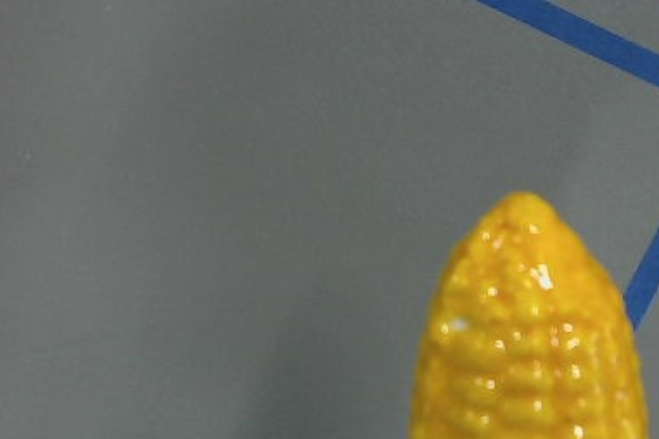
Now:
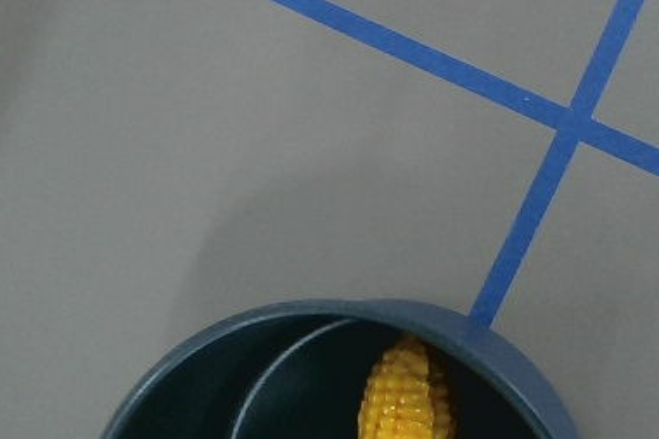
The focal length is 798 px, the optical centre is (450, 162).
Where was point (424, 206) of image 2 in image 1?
out of view
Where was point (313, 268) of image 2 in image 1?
out of view
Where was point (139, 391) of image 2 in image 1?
out of view
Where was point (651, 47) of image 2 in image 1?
out of view
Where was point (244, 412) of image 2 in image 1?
out of view
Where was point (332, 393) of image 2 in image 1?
out of view
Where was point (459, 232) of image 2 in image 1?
out of view
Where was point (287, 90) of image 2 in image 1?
out of view
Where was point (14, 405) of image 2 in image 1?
out of view
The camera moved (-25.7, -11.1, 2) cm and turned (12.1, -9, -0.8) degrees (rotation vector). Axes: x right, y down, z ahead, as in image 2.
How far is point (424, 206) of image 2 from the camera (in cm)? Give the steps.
Match in image 1: out of view, so can't triangulate
Depth by eye: about 33.5 cm
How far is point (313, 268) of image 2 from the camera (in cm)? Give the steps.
Match in image 1: out of view, so can't triangulate
Depth by eye: about 34.3 cm
